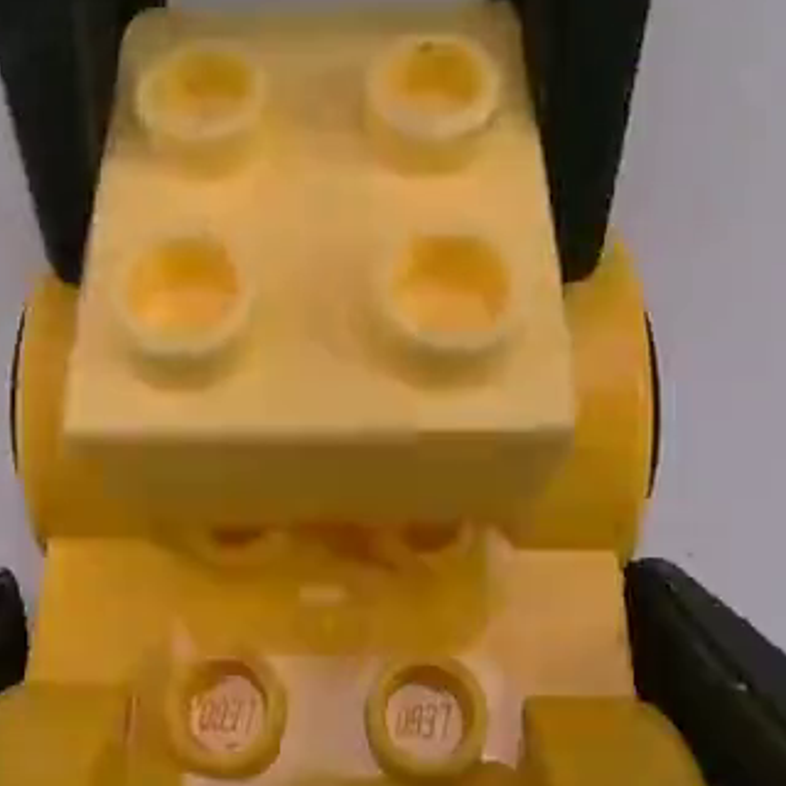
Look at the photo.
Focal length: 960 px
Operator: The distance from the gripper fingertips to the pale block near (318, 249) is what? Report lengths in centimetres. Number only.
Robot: 4.5
